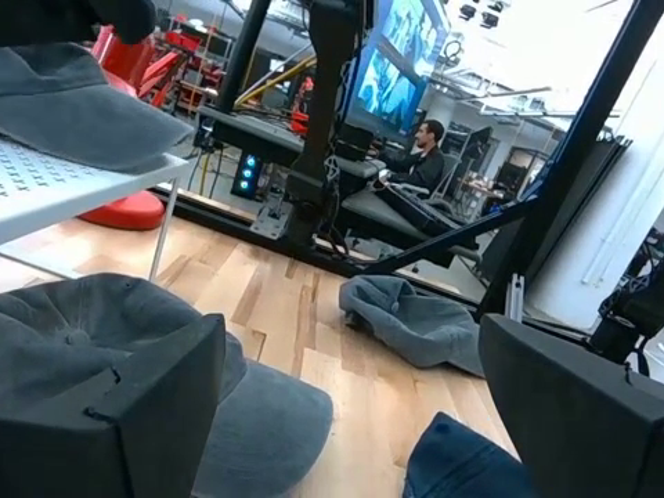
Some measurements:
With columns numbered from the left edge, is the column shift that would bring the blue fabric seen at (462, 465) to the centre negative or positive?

Negative.

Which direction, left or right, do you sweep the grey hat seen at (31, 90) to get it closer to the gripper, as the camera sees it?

Right.

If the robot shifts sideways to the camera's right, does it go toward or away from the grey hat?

Away from.

